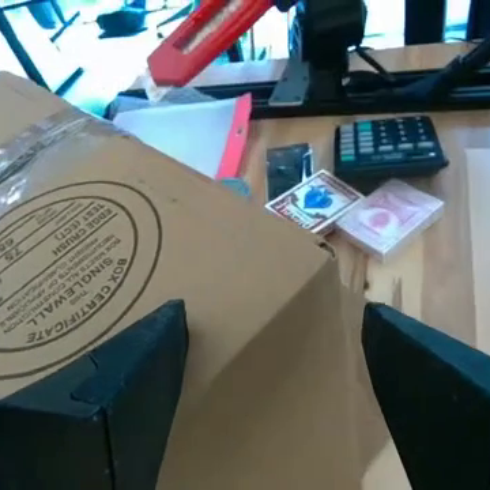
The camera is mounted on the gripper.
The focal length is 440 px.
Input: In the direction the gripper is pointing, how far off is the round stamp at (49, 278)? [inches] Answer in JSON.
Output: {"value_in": 1}
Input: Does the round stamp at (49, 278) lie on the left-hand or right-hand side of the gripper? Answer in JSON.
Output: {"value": "left"}
